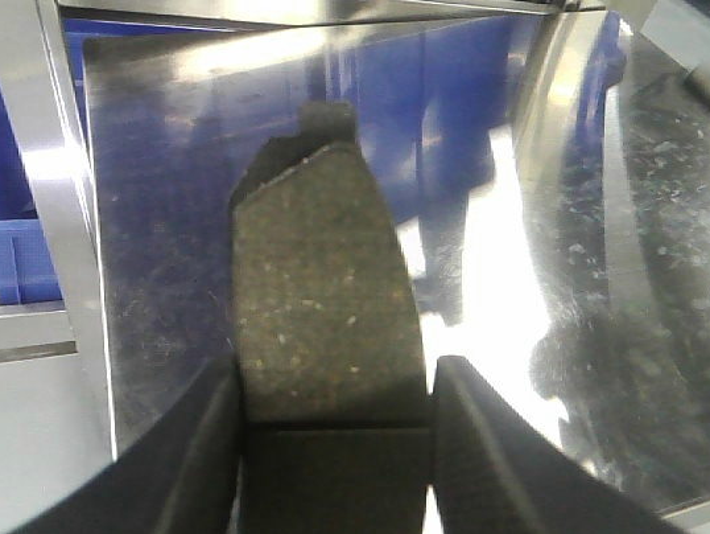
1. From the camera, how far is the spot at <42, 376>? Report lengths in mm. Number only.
1148
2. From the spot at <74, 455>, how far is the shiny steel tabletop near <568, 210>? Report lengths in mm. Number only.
911
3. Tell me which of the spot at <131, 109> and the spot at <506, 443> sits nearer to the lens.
spot at <506, 443>
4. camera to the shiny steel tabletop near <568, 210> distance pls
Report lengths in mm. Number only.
532
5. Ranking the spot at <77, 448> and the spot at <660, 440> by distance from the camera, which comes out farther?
spot at <77, 448>
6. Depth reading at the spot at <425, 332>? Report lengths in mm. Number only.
410
